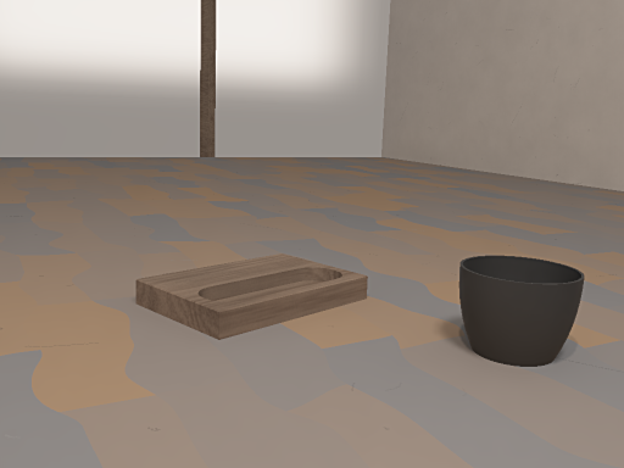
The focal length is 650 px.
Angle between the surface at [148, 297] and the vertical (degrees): 0
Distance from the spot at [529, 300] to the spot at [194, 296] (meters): 0.138
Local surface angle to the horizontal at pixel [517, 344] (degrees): 73
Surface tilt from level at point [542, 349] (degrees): 71
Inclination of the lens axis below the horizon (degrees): 11
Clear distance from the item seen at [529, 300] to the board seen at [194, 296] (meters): 0.064
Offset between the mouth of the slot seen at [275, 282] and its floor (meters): 0.007
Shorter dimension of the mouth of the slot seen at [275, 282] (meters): 0.026
